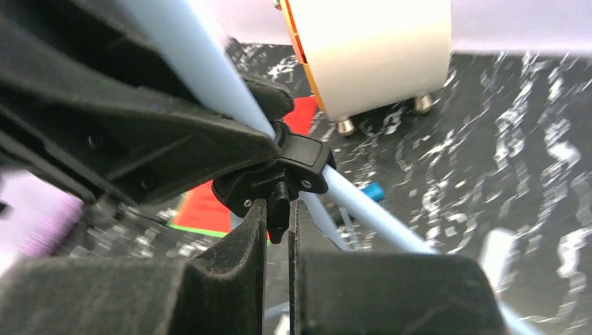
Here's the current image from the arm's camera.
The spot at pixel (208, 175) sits 13.8 centimetres from the camera.
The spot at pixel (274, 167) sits 13.9 centimetres from the camera.
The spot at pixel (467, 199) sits 37.7 centimetres from the camera.
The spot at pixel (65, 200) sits 64.9 centimetres from the camera.
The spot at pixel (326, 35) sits 34.2 centimetres from the camera.
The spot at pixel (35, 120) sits 11.2 centimetres from the camera.
